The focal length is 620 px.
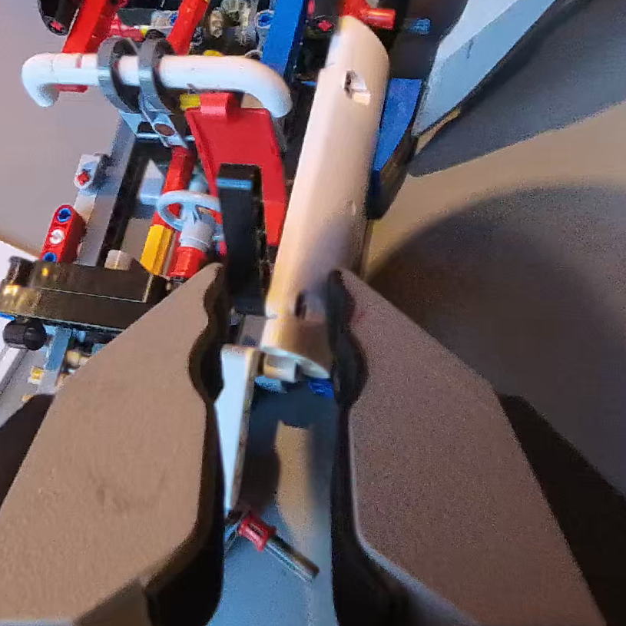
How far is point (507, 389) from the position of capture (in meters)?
0.18

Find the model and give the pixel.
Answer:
(207, 107)

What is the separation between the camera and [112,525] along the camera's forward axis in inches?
2.84

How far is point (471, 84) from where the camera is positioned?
0.593ft

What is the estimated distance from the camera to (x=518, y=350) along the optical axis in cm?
18.3

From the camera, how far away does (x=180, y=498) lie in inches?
3.01

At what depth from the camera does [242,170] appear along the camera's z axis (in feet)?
0.43

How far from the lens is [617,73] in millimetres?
208

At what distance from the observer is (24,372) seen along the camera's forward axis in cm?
20.9

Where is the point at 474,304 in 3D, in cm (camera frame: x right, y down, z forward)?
(4.8, -0.2, 19.0)

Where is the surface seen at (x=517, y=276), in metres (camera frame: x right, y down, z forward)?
(0.061, -0.010, 0.191)
